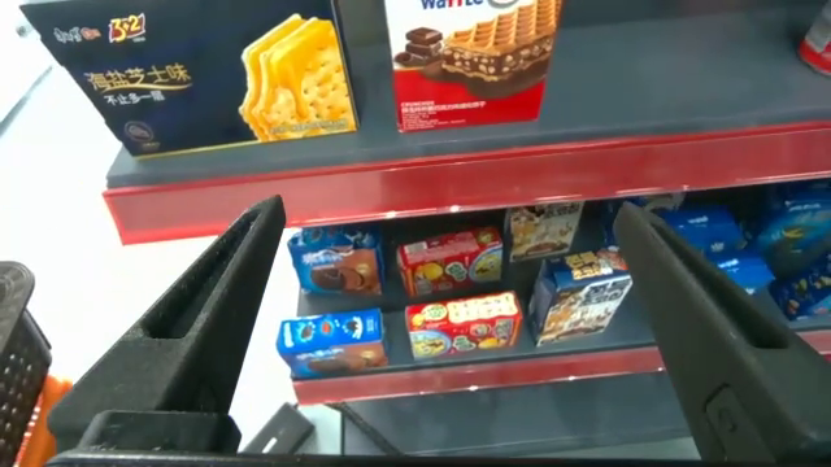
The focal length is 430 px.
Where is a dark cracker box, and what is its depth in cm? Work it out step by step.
Position in the image: (222, 71)
Endpoints: (74, 77), (348, 77)
Size in the image = 348 - 74 = 274 px
Physical size ≈ 15.8 cm
Depth = focal length * physical size / size in the image = 430 * 15.8 / 274 = 24.8 cm
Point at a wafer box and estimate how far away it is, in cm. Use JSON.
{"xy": [474, 59], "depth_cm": 24.8}
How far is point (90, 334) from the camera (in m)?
1.222
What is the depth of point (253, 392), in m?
1.089
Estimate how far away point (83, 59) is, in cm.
23.9
